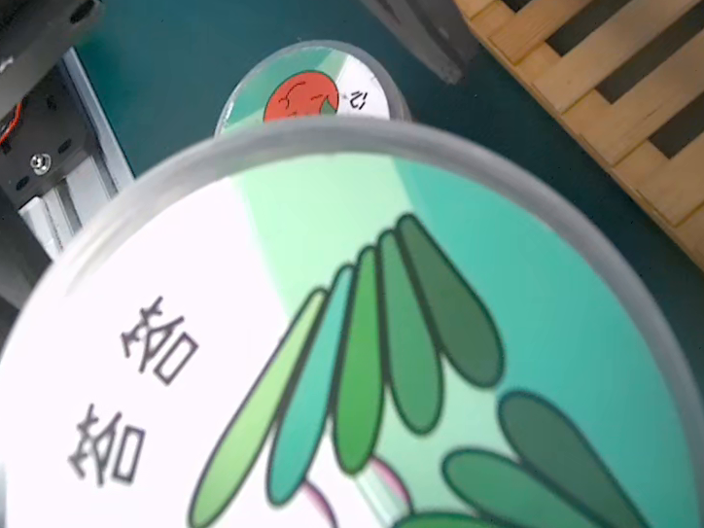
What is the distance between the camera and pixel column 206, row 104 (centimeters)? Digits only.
38.3
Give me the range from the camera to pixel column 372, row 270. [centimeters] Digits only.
8.0
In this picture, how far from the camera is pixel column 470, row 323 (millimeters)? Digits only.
79
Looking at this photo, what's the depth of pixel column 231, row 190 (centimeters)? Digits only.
8.0
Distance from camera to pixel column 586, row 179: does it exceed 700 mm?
No.
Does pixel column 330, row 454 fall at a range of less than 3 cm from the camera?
No.
